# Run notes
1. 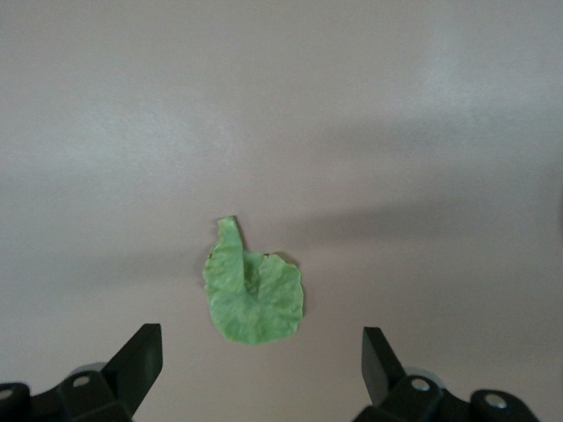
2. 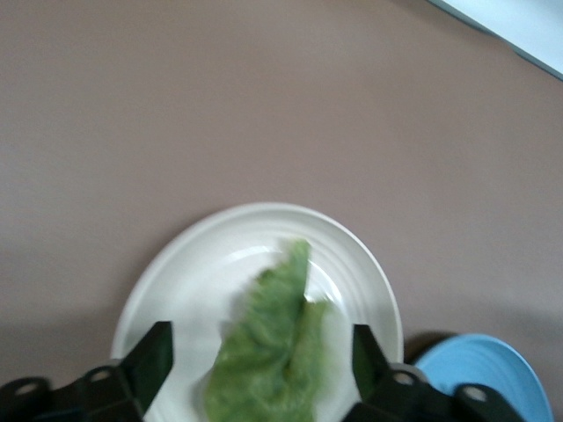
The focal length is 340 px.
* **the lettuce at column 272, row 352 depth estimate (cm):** 22.5
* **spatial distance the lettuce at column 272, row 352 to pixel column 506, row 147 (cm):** 33.2
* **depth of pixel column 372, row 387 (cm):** 11.6
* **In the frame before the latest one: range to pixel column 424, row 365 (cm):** 38.8
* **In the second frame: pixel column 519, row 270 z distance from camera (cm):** 35.1
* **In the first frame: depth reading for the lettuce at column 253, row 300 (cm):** 35.9
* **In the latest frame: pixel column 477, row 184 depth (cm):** 34.3
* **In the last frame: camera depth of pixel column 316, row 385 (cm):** 23.8
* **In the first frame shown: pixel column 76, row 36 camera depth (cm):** 30.9
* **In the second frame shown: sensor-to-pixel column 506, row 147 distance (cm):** 36.9
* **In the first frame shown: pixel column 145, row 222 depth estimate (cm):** 34.7
